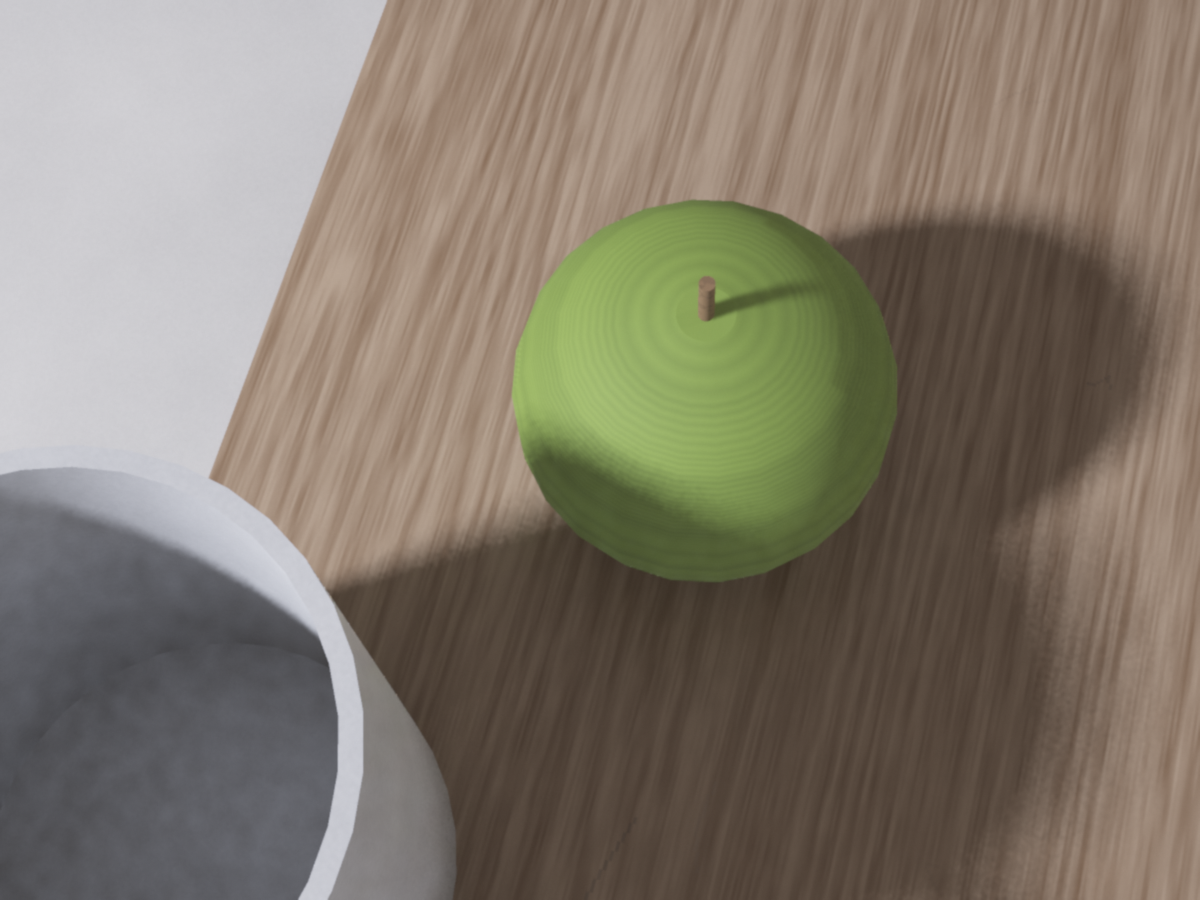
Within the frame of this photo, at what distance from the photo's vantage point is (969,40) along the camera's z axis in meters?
0.344

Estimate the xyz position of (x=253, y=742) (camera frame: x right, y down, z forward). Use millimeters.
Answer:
(-59, 50, 294)

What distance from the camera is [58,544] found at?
0.245 metres

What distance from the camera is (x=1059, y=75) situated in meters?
0.340

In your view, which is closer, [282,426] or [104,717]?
[104,717]

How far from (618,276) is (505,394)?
0.060 meters

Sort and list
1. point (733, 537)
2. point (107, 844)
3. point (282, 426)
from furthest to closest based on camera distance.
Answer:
1. point (282, 426)
2. point (107, 844)
3. point (733, 537)

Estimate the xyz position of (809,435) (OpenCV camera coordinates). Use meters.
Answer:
(0.032, -0.002, 0.260)

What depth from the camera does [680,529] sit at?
26.4 centimetres

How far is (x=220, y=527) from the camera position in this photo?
227mm

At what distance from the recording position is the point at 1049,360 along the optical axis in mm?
318

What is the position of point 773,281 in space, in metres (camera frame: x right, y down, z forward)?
(0.027, -0.026, 0.262)

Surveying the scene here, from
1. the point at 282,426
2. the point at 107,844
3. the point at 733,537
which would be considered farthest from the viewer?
the point at 282,426

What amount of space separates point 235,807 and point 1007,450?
150 millimetres

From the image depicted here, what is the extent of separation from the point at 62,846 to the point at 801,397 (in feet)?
0.477

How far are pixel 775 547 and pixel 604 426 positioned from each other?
0.112 feet

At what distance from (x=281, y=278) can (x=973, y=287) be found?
0.132 m

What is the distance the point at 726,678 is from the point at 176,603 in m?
0.094

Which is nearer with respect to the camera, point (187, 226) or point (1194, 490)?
point (1194, 490)

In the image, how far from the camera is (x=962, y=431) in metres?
0.313

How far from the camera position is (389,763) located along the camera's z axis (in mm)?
224

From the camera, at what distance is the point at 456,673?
0.301 m
